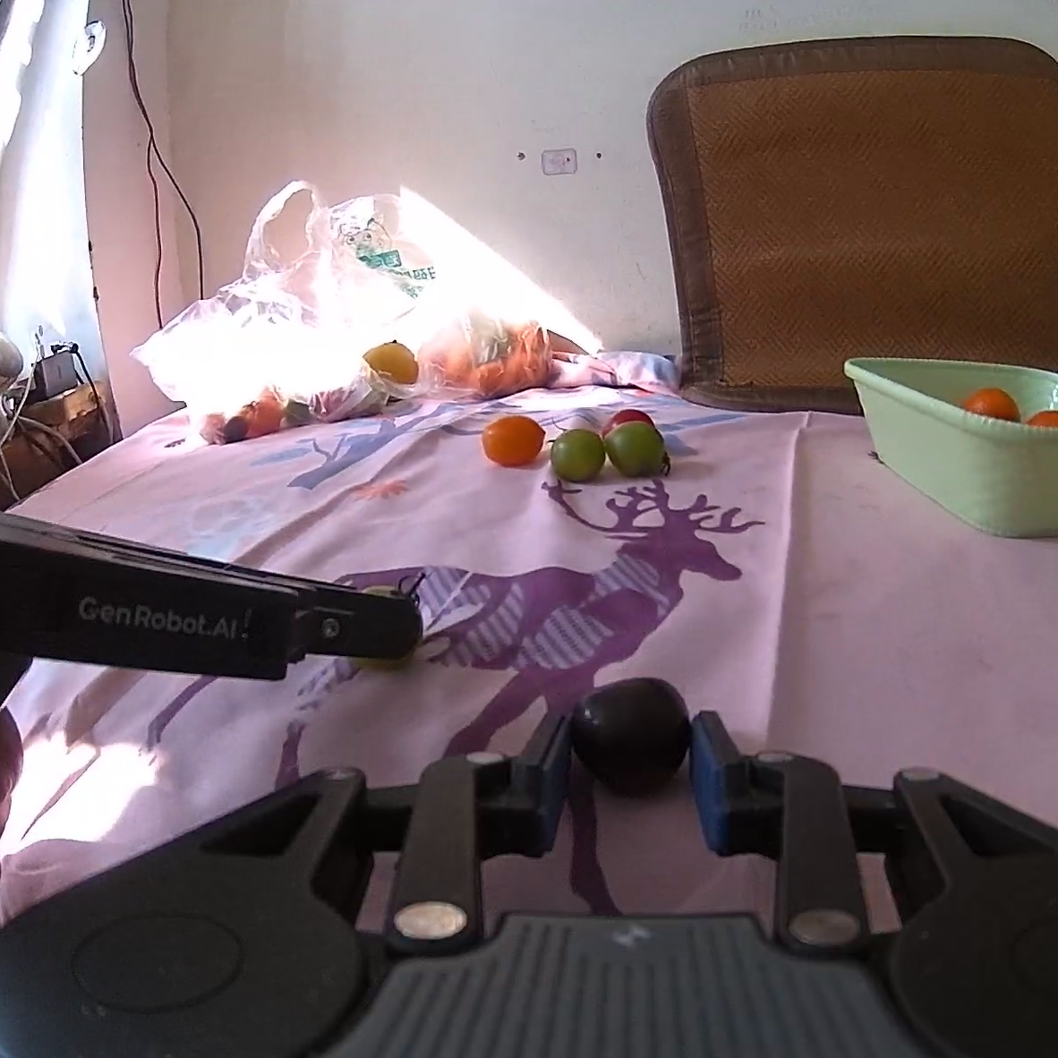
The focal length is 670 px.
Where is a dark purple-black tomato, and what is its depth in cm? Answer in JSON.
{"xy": [629, 727], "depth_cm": 13.8}
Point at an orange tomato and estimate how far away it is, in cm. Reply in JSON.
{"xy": [509, 440], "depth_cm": 36.1}
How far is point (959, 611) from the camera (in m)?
0.214
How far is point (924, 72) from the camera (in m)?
0.384
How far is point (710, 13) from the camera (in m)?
0.422
